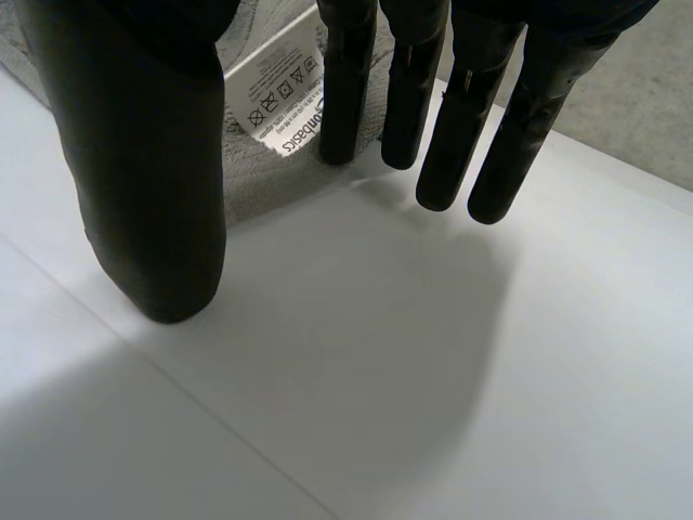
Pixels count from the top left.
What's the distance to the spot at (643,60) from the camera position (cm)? 44.8 centimeters
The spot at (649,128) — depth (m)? 0.465 meters
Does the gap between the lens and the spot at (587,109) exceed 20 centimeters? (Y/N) Y
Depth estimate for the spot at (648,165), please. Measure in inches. 18.8 inches
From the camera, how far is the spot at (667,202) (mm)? 410 millimeters
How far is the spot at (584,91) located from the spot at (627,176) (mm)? 114 millimeters
